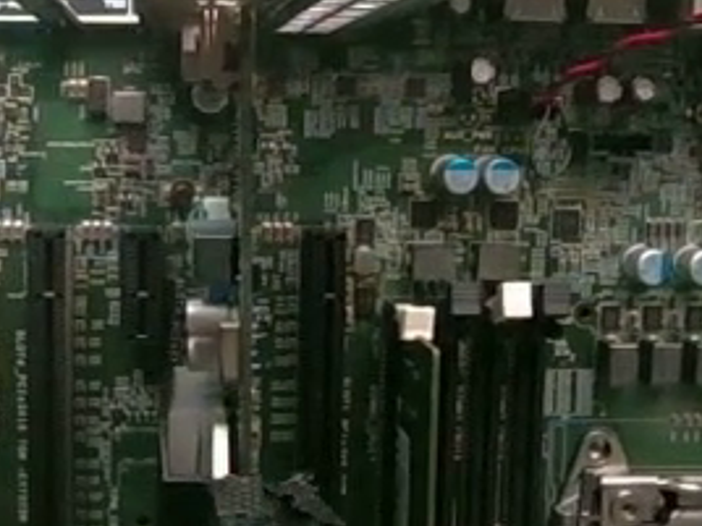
(1) I need to know: is the spot at (19, 210) nearer the camera than the spot at (669, 451) is? Yes or no?
Solution: Yes.
(2) distance camera the spot at (119, 100)
(Unit: centimeters) Roughly is fine.
Solution: 22
(3) How far does the spot at (145, 105) lie from the point of view of this shot? (Unit: centimeters) Roughly is fine.
Solution: 23
(4) Quick check: how far is the spot at (276, 142) from the spot at (145, 105)? (Unit: centimeters) Roughly is fine.
Solution: 3
(5) I'd like the distance from the camera to the spot at (106, 516). (Unit: centimeters) Roughly is fine.
Solution: 24
